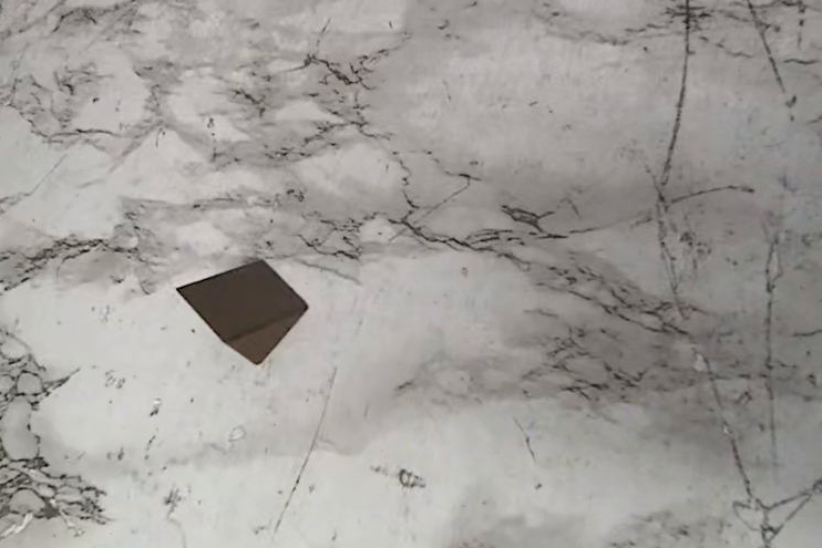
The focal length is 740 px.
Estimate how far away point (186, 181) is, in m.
0.31
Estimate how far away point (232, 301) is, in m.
0.26
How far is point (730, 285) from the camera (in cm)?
22.8
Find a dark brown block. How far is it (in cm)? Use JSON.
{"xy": [243, 301], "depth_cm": 26.3}
